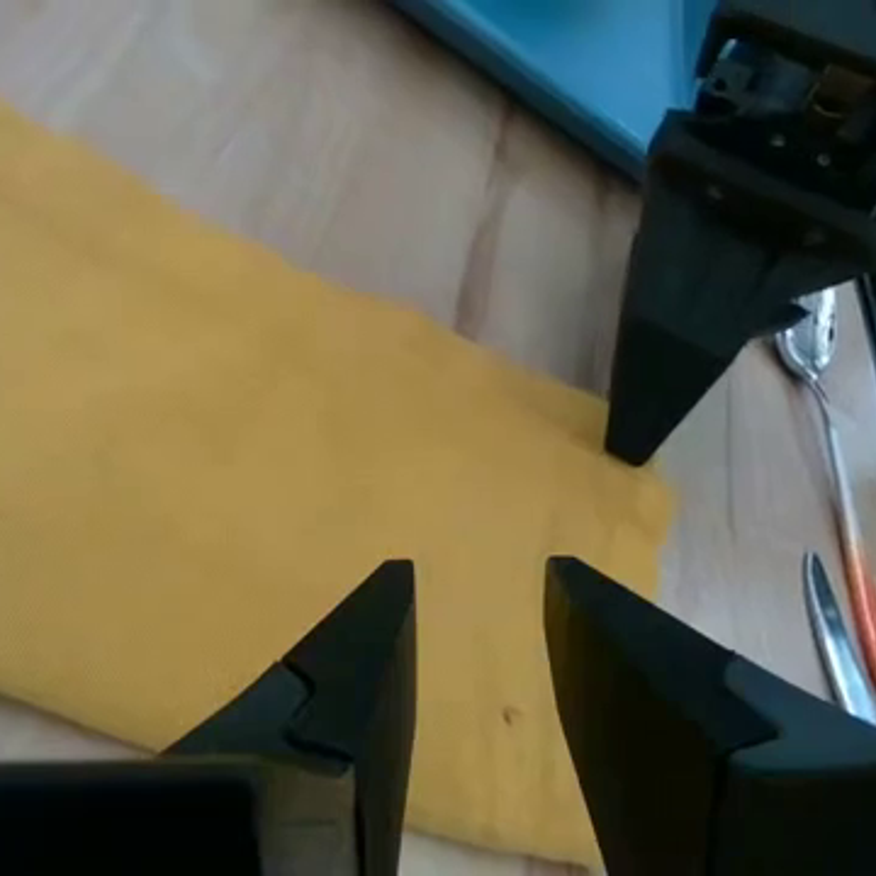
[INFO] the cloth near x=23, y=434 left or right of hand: Left.
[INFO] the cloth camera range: 15 cm.
